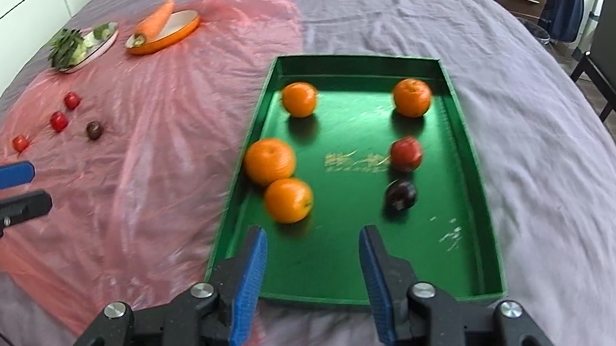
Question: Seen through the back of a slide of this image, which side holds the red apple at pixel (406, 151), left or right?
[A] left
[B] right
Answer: [A] left

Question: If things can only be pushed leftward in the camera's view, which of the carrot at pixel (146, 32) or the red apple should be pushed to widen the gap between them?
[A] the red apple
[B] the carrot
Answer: [B] the carrot

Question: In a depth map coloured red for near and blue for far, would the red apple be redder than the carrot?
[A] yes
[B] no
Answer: [A] yes

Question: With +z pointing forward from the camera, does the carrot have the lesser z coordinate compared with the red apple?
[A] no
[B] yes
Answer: [A] no

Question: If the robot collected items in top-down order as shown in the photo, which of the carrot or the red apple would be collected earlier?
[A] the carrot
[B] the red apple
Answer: [A] the carrot

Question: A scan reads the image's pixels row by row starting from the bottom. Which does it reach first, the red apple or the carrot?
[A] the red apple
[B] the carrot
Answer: [A] the red apple

